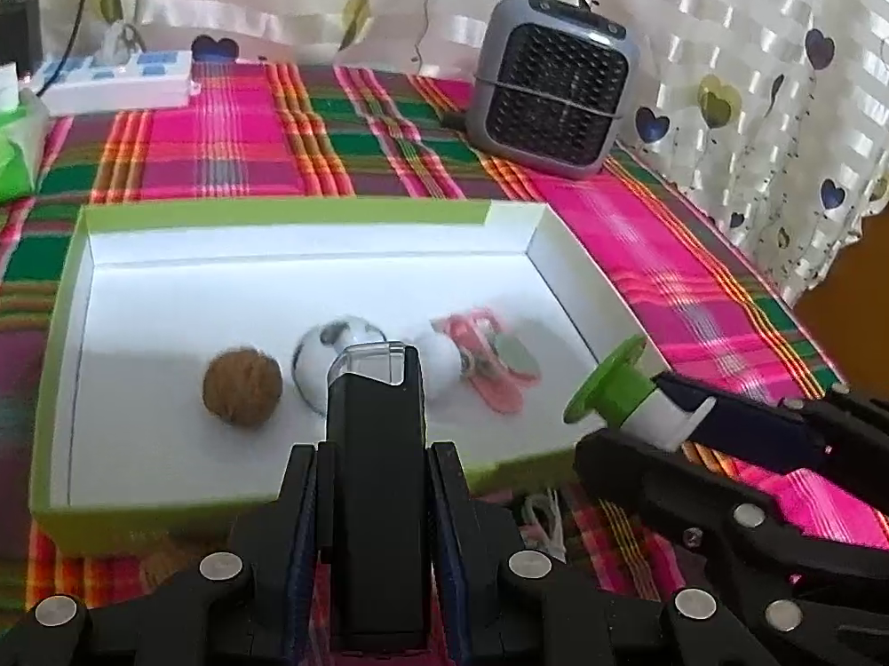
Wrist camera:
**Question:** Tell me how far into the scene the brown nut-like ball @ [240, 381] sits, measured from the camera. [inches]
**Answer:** 7.3 inches

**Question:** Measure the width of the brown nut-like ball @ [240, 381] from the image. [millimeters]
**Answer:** 28 millimeters

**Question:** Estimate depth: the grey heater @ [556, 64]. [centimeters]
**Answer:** 34.8 centimeters

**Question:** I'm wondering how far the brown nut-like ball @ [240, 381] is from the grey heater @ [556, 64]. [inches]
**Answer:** 12.5 inches

